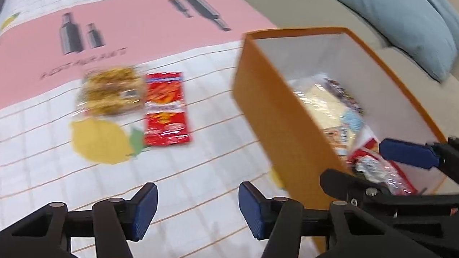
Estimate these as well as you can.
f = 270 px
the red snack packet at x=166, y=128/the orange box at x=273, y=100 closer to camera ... the orange box
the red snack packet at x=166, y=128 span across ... 0.057 meters
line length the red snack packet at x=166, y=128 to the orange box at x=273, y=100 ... 0.144 meters
